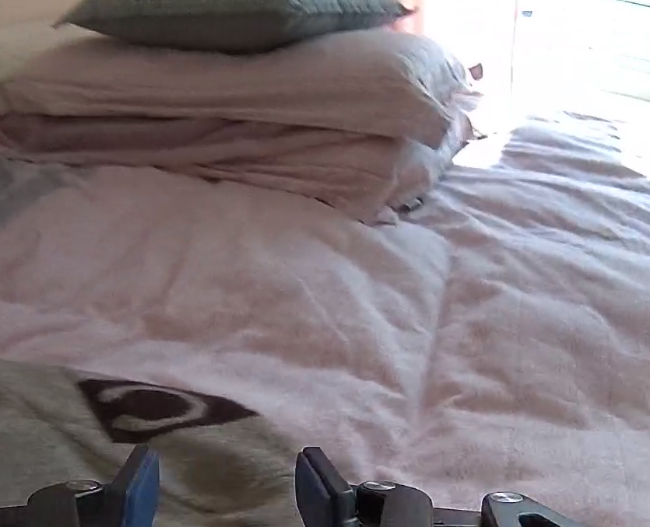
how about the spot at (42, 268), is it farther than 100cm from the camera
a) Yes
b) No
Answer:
b
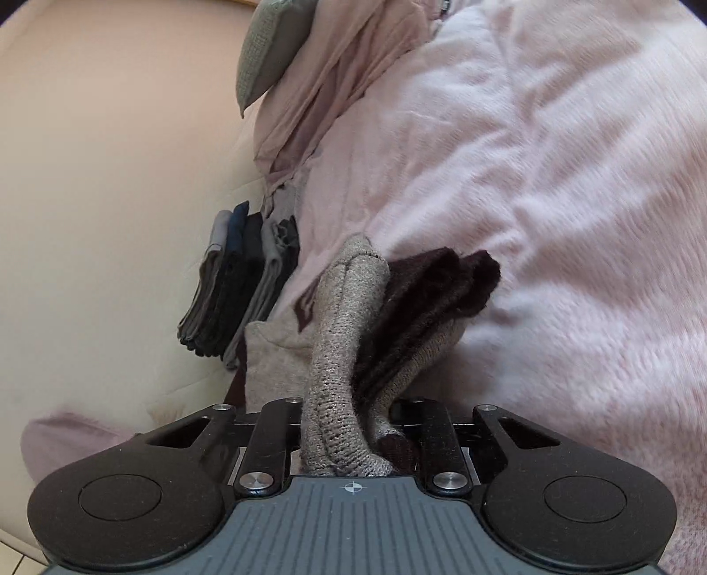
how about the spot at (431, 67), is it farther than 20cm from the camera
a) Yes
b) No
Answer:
a
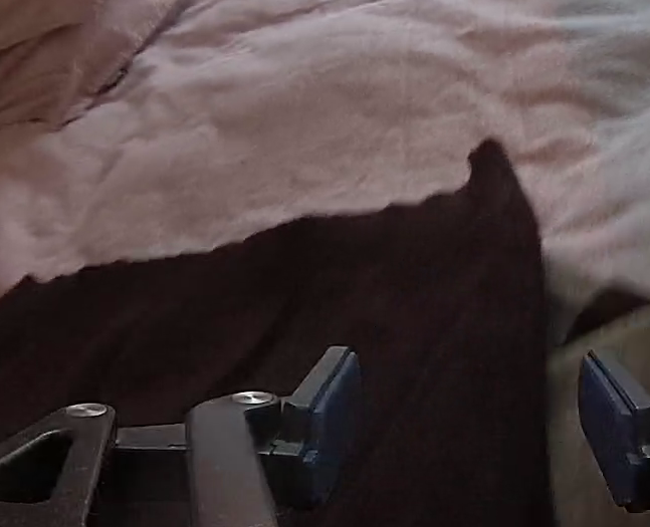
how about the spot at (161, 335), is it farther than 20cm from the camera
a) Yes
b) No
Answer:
a
